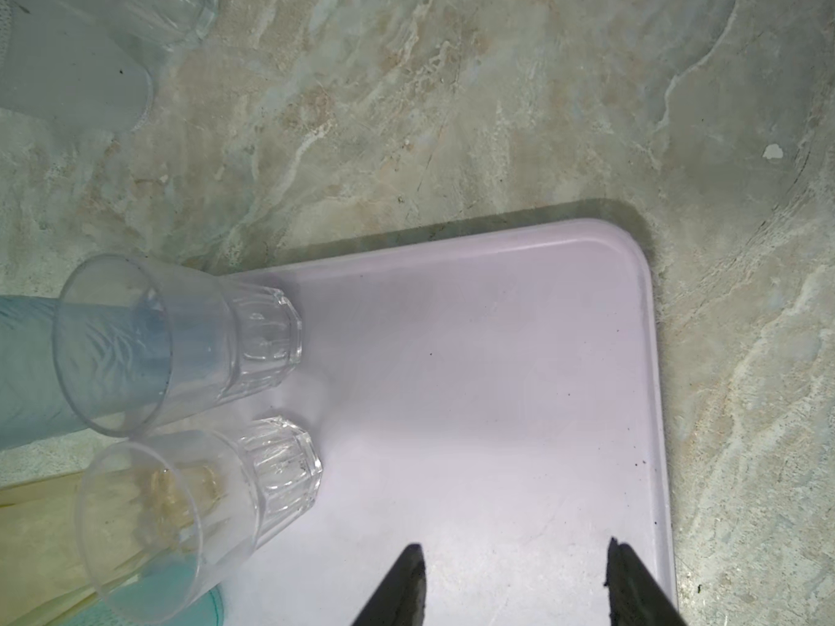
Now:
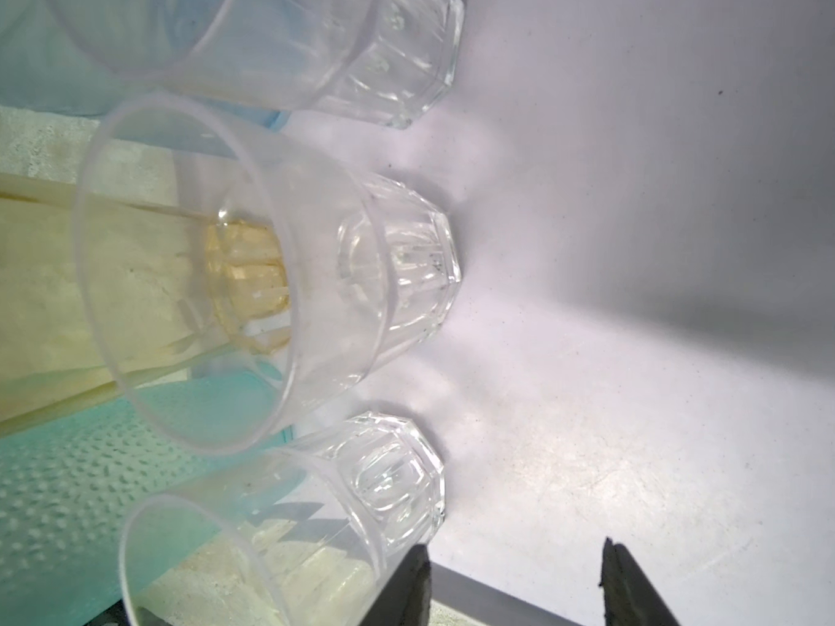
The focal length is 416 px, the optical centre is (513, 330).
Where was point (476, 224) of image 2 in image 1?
[325, 433]
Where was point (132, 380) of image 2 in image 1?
[107, 589]
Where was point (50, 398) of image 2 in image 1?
[52, 614]
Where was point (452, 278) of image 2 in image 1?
[315, 470]
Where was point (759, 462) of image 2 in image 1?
[499, 547]
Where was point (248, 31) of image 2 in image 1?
[170, 406]
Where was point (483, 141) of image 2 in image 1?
[322, 386]
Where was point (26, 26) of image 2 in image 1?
[52, 407]
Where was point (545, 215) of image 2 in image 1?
[361, 423]
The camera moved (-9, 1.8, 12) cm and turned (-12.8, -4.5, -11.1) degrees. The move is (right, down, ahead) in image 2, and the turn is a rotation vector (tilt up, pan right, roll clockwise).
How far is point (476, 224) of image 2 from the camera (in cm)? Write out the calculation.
Match in image 1: (325, 433)
Lens distortion: small
Without the rotation = (325, 433) rotated by (12.8, 4.5, 11.1) degrees = (360, 304)
Shift in x = 360 - 476 = -116 px
Pixels from centre = 360 - 513 = -153 px
Depth = (focal length × move right - pixels from centre × move ahead) / shift = (416 × (-9) - (-153) × 12) / (-116) = (-3744 - (-1836)) / (-116) = -1908 / (-116) = 16.4 cm
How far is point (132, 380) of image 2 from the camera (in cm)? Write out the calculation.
Match in image 1: (107, 589)
Lens distortion: small, but non-square pixels can throw off triangulation
Depth by eye ≈ 12.0 cm
